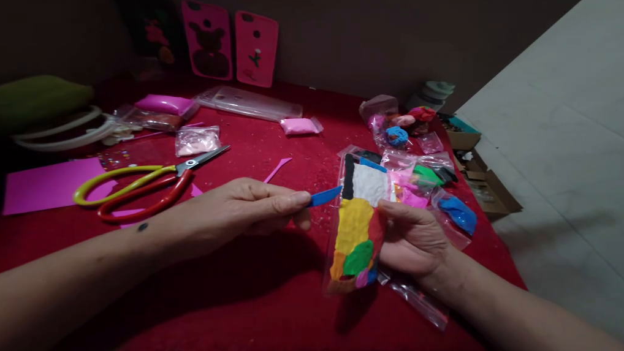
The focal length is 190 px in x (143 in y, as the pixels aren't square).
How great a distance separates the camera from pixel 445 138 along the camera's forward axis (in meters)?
0.453

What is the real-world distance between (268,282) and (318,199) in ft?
0.473

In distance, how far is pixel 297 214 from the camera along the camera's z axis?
0.561ft

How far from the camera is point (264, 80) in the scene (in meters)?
0.430

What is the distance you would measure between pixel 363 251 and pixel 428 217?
7.6 centimetres

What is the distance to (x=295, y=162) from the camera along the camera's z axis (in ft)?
1.014

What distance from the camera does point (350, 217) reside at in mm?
164

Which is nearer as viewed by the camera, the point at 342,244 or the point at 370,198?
the point at 342,244

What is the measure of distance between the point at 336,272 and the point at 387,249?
0.264 feet

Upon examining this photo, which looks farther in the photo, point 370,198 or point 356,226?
point 370,198

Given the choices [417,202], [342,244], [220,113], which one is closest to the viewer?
[342,244]

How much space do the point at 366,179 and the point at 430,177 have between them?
0.163m

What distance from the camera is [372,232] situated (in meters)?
0.180

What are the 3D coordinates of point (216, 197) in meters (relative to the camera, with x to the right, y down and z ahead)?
(-0.068, 0.021, 0.150)

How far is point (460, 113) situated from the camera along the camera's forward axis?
1.496 metres

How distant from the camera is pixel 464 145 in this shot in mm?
1342

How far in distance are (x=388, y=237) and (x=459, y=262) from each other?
0.070 m

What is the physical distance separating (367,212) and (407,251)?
68mm

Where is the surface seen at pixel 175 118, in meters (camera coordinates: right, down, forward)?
(-0.210, -0.118, 0.316)

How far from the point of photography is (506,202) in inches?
45.50

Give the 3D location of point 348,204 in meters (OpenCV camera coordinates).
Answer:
(0.032, 0.033, 0.166)

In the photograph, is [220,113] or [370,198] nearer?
[370,198]

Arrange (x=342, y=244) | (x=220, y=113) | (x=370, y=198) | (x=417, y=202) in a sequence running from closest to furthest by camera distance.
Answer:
(x=342, y=244), (x=370, y=198), (x=417, y=202), (x=220, y=113)
